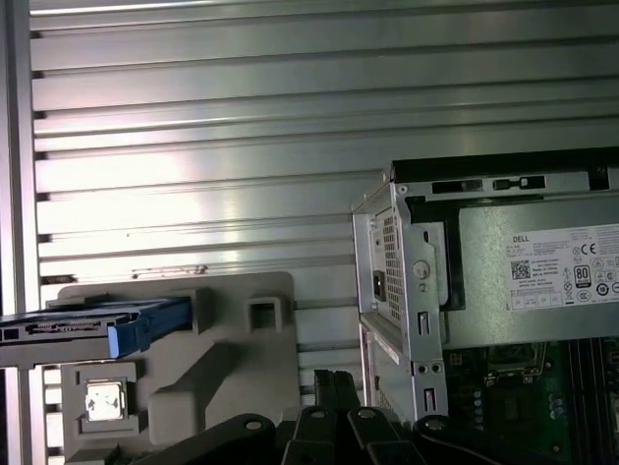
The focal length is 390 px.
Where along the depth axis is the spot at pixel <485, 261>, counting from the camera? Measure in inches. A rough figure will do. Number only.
8
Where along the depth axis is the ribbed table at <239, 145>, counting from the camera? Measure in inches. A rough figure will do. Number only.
15
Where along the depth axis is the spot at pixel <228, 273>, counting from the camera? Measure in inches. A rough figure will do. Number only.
15
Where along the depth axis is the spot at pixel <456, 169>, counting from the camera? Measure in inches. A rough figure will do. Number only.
8
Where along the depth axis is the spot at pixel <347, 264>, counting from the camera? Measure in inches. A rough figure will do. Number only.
15
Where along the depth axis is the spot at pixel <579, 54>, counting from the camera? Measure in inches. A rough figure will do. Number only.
15
